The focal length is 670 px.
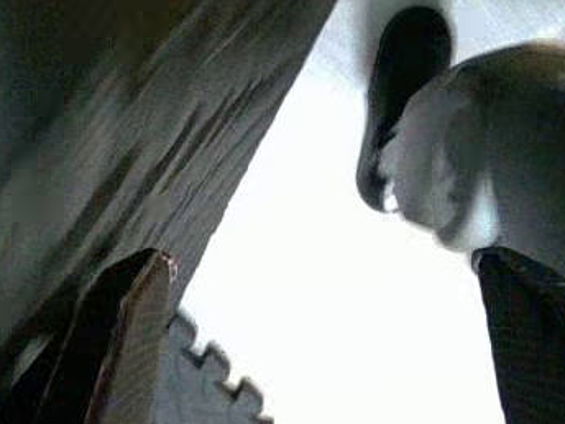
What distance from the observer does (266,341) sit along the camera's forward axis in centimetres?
64.7

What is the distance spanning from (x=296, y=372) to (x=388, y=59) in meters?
0.307

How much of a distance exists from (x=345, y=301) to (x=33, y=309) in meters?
0.558

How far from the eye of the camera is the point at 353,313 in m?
0.631

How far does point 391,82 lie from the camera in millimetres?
566

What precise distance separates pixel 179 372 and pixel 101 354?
592mm

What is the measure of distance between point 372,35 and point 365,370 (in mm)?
314

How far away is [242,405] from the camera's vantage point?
2.179 feet

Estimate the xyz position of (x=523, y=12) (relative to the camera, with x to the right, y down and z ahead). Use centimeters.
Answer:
(20.1, -16.7, 54.9)

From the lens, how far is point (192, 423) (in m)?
0.668

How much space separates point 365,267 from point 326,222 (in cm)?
5.4

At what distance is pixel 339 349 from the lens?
64.6cm

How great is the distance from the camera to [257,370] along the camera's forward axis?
65.5 centimetres

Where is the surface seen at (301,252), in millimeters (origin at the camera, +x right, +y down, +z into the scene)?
(17, 36, 618)

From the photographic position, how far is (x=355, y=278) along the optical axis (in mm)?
621

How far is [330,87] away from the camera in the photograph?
1.838ft

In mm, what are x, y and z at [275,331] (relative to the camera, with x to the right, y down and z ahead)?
(-7, 112, 644)

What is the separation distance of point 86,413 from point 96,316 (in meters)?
0.016
